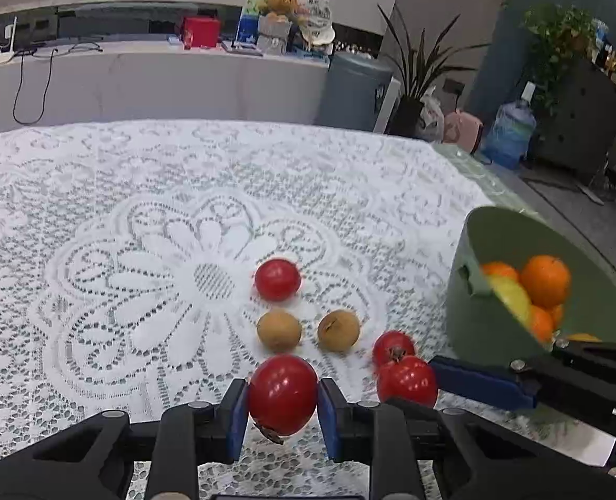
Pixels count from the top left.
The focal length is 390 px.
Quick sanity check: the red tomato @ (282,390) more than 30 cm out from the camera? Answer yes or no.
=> No.
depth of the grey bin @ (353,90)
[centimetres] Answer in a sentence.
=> From where the picture was taken, the grey bin @ (353,90) is about 145.7 cm away.
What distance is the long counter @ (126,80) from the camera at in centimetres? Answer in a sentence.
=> Measured from the camera, the long counter @ (126,80) is 127.5 cm away.
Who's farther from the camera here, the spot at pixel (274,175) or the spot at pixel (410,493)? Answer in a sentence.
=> In terms of distance to the camera, between the spot at pixel (274,175) and the spot at pixel (410,493) the larger belongs to the spot at pixel (274,175).
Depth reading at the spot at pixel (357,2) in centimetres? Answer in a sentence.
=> In camera coordinates, the spot at pixel (357,2) has a depth of 165.2 cm.
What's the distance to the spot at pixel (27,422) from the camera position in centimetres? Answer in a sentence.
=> The distance between the camera and the spot at pixel (27,422) comes out to 15.6 cm.
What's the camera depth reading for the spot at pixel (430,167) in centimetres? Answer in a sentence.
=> Seen from the camera, the spot at pixel (430,167) lies at a depth of 57.9 cm.
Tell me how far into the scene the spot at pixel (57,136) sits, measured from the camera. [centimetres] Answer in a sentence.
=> The spot at pixel (57,136) is at a depth of 40.3 cm.
